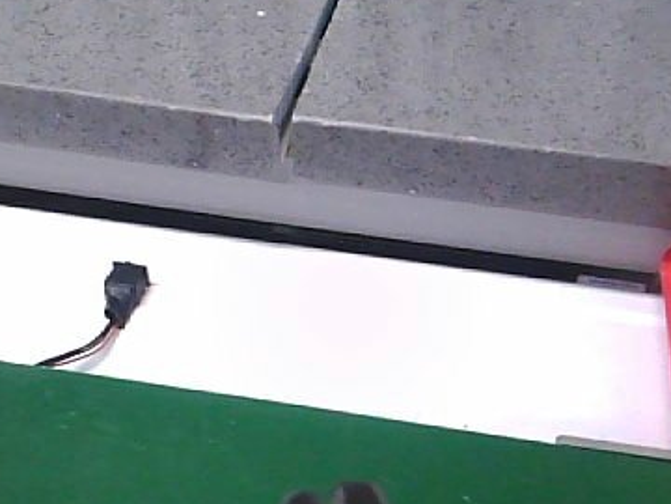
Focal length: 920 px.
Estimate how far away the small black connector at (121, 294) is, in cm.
53.9
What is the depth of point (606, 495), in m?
0.352
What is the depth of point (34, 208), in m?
0.580
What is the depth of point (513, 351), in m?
0.497
